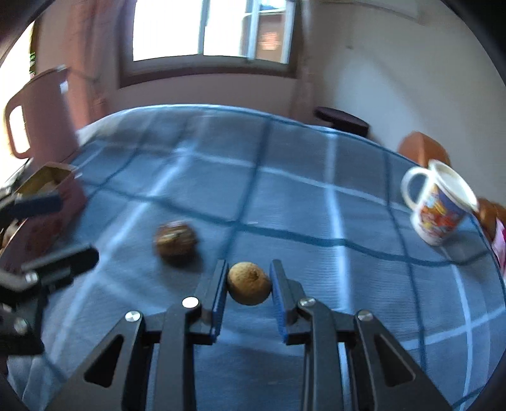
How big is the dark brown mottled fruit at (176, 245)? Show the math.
Actual size ≈ 3.9 cm
Edges: (172, 222), (181, 268)
Size in pixels = √((181 - 172)² + (268 - 222)²) = 47 px
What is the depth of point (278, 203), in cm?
21.6
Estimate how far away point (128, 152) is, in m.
0.28
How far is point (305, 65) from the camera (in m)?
1.63
